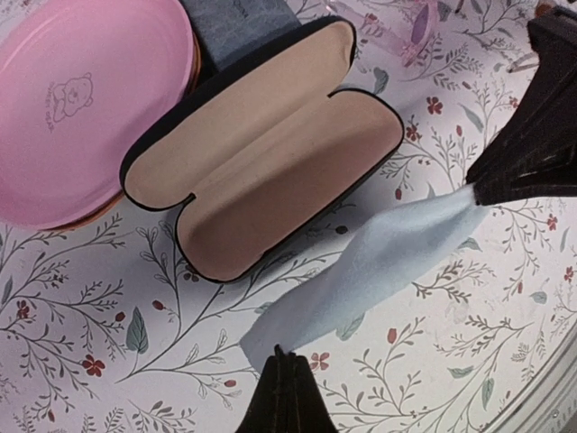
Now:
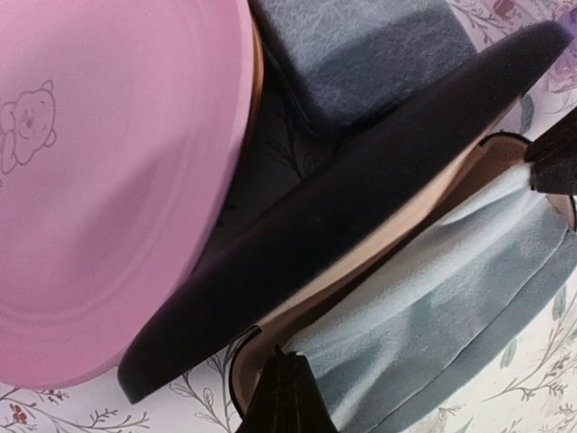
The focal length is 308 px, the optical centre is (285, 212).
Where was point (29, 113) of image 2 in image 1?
[75, 89]
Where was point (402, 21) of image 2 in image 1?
[268, 34]
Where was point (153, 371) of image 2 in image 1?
[138, 150]
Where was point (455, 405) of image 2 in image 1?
hidden
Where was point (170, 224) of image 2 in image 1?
hidden
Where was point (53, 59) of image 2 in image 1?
[91, 61]
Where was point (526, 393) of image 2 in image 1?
[420, 290]
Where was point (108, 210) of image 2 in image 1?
[120, 135]
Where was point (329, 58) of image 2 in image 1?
[228, 55]
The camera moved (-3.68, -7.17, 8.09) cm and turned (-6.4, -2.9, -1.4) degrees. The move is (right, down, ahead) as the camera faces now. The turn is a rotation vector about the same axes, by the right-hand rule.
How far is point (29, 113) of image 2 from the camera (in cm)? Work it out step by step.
Same point in image 1: (75, 89)
Lens distortion: too large to triangulate
Estimated depth ≈ 9.2 cm
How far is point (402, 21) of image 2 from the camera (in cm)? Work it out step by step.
Same point in image 1: (268, 34)
Lens distortion: too large to triangulate
Estimated depth ≈ 8.1 cm
